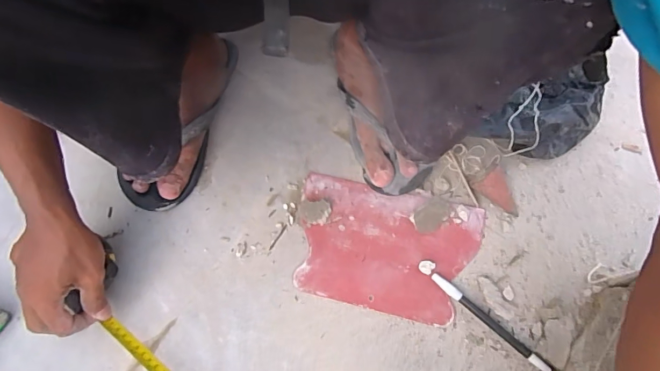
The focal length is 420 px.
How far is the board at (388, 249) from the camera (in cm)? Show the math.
Endpoints: (303, 193), (482, 238)
Actual size ≈ 21.5 cm
Size in the image = √((482 − 303)² + (238 − 193)²) = 185 px
Depth = focal length × actual size ÷ size in the image = 420 × 21.5 ÷ 185 = 48.8 cm
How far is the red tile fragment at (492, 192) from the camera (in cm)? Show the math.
Endpoints: (489, 172), (516, 216)
Actual size ≈ 6.1 cm
Size in the image = √((516 − 489)² + (216 − 172)²) = 52 px
Depth = focal length × actual size ÷ size in the image = 420 × 6.1 ÷ 52 = 49.3 cm
